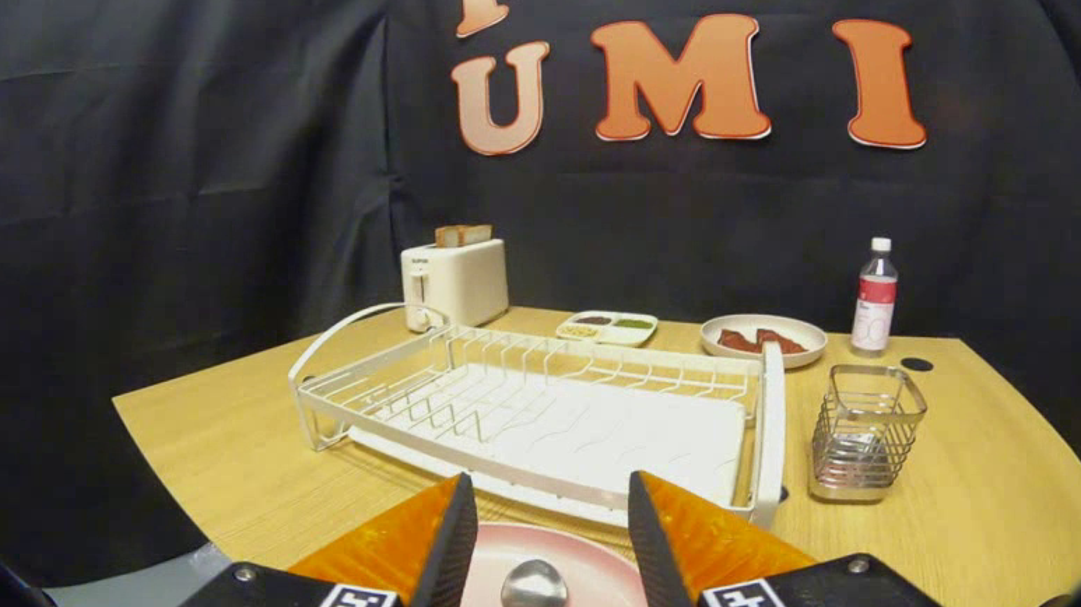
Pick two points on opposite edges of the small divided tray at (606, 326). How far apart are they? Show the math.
Physical size ≈ 14.3 cm
Edge pixels: (563, 322), (655, 332)
Apparent size = √((655 - 563)² + (332 - 322)²) = 93 px
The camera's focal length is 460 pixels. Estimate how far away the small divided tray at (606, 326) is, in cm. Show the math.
Depth = focal length × physical size / apparent size = 460 × 14.3 / 93 = 70.7 cm
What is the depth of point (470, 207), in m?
1.037
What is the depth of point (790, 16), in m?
0.593
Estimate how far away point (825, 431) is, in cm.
26.8
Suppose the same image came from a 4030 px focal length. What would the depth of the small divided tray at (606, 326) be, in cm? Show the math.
Depth = focal length × physical size / apparent size = 4030 × 14.3 / 93 = 619.7 cm
